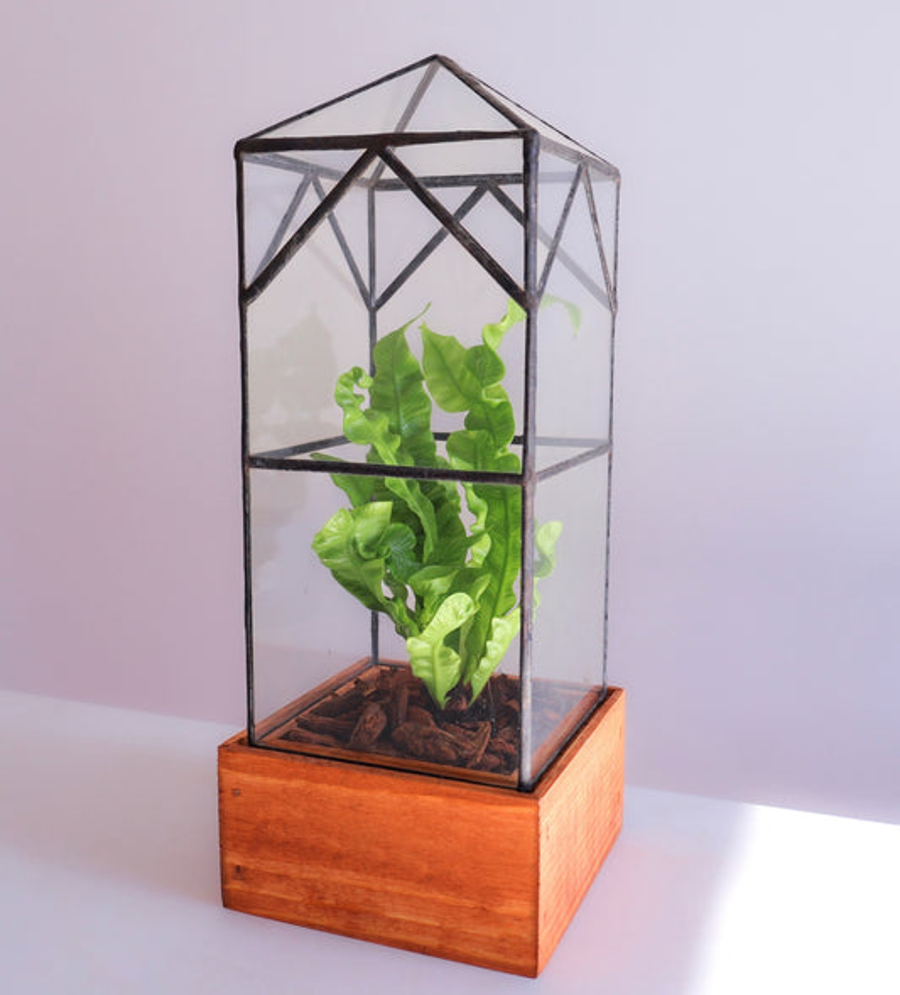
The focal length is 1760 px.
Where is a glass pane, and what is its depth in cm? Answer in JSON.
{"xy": [568, 607], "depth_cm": 90.0}
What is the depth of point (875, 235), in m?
1.058
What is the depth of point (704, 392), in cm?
112.0
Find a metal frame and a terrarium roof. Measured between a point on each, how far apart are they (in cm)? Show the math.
Metal frame: pixel (529, 294), depth ≈ 78.8 cm
Terrarium roof: pixel (417, 117), depth ≈ 85.6 cm
Offset across the image ≈ 10.7 cm
Depth offset = 85.6 - 78.8 = 6.8 cm
Total distance = √(offset across the image² + depth offset²) = √(10.7² + 6.8²) = 12.7 cm
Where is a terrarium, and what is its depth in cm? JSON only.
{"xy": [424, 434], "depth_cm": 88.1}
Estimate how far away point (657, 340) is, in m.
1.125
